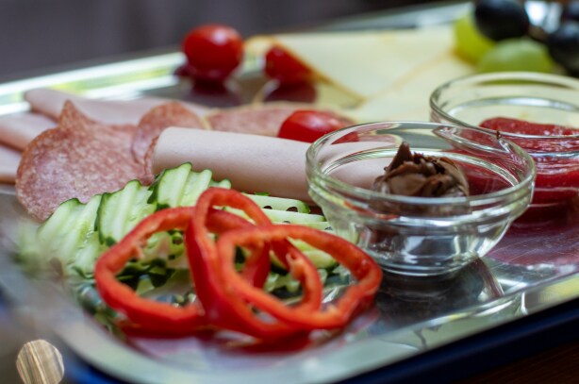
What's your best estimate of how long the small glass bowl at pixel (410,216) is (mm)?
=> About 84 millimetres
Please identify which of the round salami slice at pixel (257,117) and the cheese slice at pixel (367,56) is nearest the camera.
=> The round salami slice
I want to know how far the pink deli meat roll at pixel (238,159) is from the camera. Measure in mm.
=> About 577 millimetres
